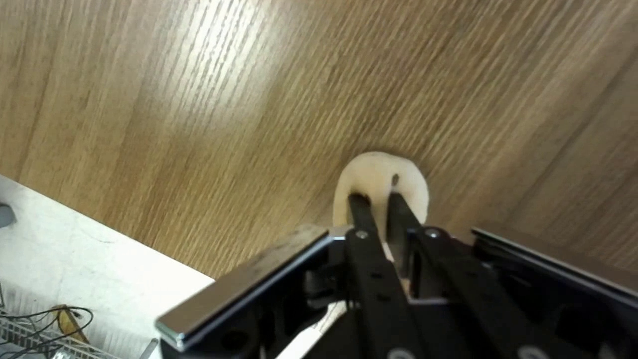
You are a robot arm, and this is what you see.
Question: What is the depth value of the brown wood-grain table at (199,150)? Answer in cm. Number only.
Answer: 19.0

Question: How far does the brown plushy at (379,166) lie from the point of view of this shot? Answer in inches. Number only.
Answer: 6.8

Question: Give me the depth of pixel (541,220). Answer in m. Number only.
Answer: 0.180

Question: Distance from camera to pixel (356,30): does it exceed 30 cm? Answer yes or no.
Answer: no

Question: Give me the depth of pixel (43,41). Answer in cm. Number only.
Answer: 17.9

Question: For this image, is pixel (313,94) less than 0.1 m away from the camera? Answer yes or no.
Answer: no

